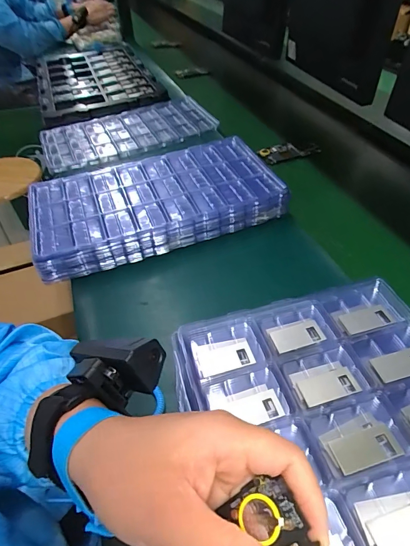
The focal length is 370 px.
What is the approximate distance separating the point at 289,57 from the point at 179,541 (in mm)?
1167

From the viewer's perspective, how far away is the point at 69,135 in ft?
2.75

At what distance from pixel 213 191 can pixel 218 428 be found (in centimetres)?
46.1

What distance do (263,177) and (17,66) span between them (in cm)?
128.8

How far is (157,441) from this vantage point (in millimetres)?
175

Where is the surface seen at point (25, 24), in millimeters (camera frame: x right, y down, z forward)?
(-612, -846, 1249)

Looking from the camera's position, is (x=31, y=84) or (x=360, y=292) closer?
(x=360, y=292)

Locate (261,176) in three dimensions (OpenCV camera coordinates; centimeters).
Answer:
(9.4, -16.1, 61.0)

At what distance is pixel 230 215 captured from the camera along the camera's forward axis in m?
0.55

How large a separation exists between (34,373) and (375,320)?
282mm

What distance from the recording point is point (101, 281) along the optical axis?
533 mm

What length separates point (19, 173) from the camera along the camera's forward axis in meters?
1.25

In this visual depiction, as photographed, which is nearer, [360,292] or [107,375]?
[107,375]

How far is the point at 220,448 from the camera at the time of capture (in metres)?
0.17

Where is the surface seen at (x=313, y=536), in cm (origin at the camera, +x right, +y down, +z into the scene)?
(4.6, 11.1, 15.5)

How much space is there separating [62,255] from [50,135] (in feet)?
1.56

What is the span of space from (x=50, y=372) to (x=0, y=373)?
0.111 ft

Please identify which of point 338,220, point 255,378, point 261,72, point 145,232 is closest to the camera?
point 255,378

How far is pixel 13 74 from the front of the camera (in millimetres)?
1416

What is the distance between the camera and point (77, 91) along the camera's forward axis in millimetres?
1035

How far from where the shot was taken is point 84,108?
37.00 inches

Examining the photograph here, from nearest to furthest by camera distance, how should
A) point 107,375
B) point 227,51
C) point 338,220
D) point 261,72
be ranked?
point 107,375 < point 338,220 < point 261,72 < point 227,51

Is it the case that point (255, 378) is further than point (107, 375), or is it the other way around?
point (255, 378)
